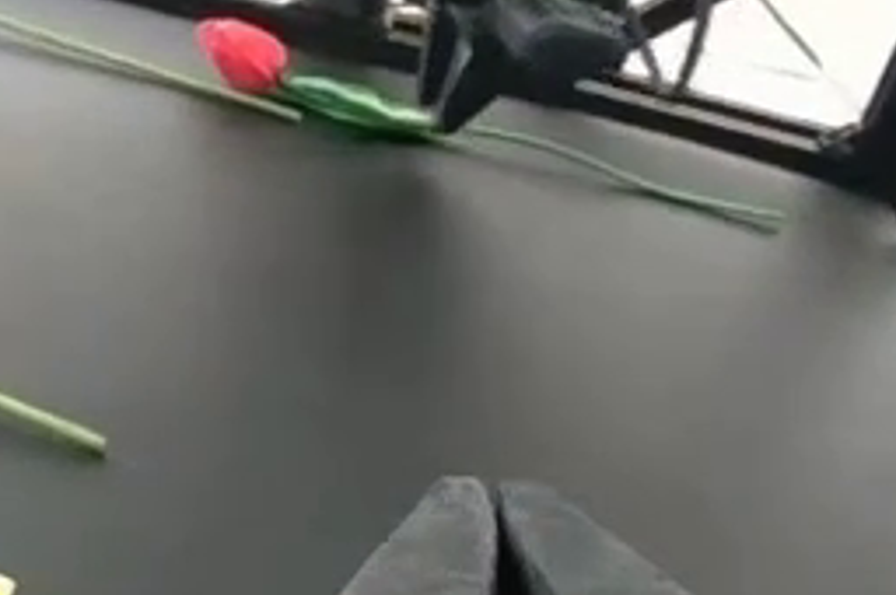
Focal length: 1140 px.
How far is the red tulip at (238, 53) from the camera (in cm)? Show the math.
True span ≈ 5.1 cm
Opposite edges: (197, 33), (282, 75)
Apparent span = √((282 − 197)² + (75 − 33)²) = 95 px
Distance = focal length × true span / apparent span = 1140 × 5.1 / 95 = 61.2 cm
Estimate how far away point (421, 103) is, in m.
0.597
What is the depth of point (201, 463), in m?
0.337
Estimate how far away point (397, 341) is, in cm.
42.5
